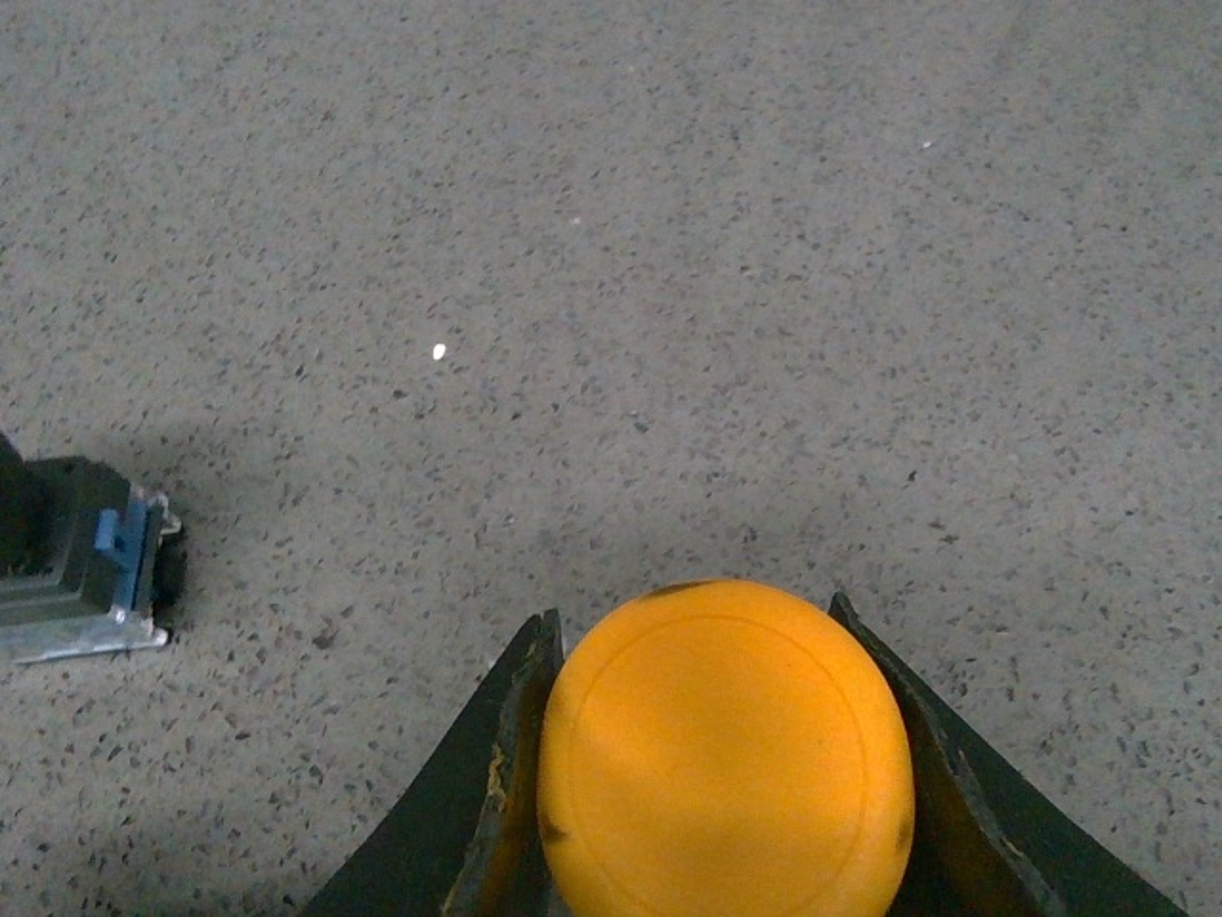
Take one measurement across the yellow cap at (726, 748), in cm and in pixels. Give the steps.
Real size ≈ 3.5 cm
Edges: (543, 748), (907, 748)
Apparent size = 907 − 543 = 364 px
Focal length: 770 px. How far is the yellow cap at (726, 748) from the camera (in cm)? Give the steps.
Depth = focal length × real size / apparent size = 770 × 3.5 / 364 = 7.4 cm
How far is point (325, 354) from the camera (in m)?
0.202
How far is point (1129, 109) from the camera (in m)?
0.276
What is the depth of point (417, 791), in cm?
6.7
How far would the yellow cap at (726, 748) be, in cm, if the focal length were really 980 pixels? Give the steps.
Depth = focal length × real size / apparent size = 980 × 3.5 / 364 = 9.4 cm
